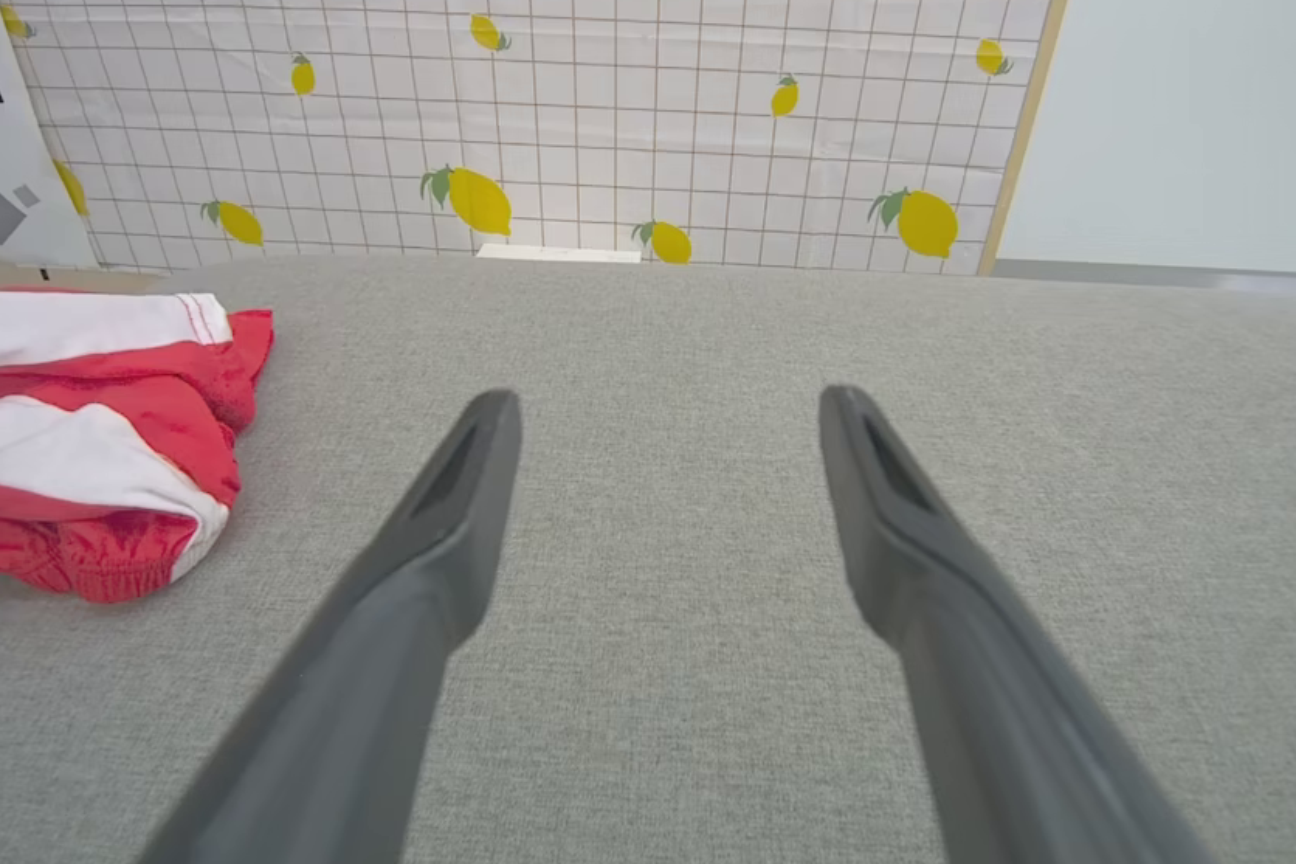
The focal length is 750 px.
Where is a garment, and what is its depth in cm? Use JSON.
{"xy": [30, 458], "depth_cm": 24.4}
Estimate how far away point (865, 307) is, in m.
0.445
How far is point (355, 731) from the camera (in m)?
0.063
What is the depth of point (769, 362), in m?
0.386
